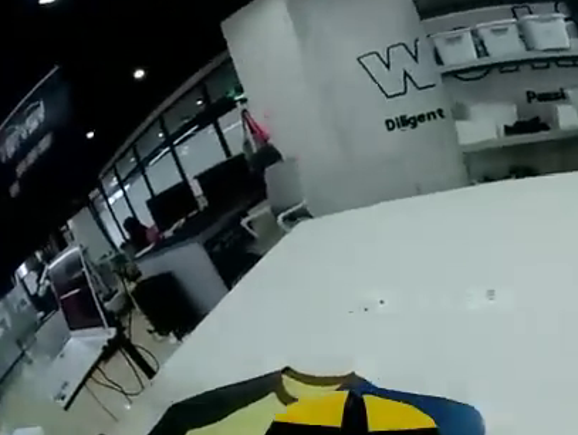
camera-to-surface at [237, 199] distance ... 2.87 m
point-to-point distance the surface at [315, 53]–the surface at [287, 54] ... 0.27 m
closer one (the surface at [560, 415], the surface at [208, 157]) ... The surface at [560, 415]
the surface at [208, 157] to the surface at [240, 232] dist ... 1.96 m
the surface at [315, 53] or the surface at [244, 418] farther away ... The surface at [315, 53]
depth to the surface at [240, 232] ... 2.54 m
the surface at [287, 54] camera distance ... 2.37 m
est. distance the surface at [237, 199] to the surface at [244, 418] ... 2.56 m
